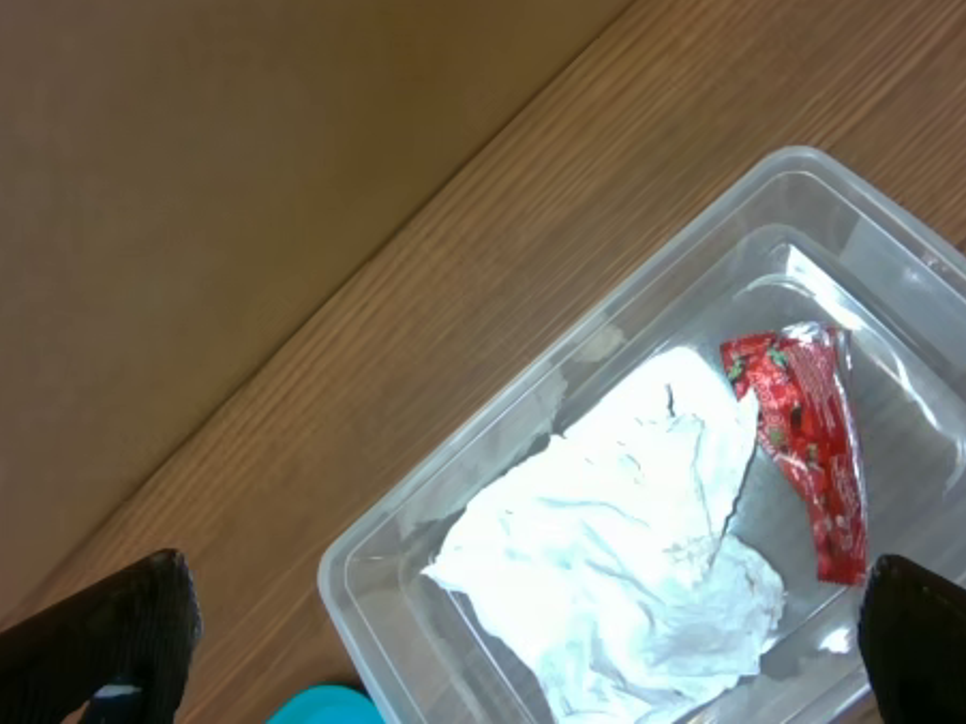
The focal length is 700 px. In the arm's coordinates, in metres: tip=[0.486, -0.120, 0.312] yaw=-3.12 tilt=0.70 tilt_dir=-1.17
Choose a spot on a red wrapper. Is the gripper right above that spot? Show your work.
Red wrapper: at (791, 363)
Where the gripper would land: (690, 516)
Error right in the picture ≈ 0.055 m
Error up in the picture ≈ 0.080 m
Picture right, in the arm's axes = (cos(yaw), sin(yaw)) = (cos(-3.12), sin(-3.12)) = (-1.000, -0.022)
Picture up, in the arm's axes = (-sin(yaw), cos(yaw)) = (0.022, -1.000)
Move = error right · picture right + error up · picture up = 0.055 · (-1.000, -0.022) + 0.080 · (0.022, -1.000) = (-0.053, -0.081) m
Goal = tip + move = (0.486, -0.120) + (-0.053, -0.081) = (0.433, -0.201) m
Distance to move = √((-0.053)² + (-0.081)²) = 0.097 m
Lined up (within 0.02 m)? 0.097 ≥ 0.02, so no
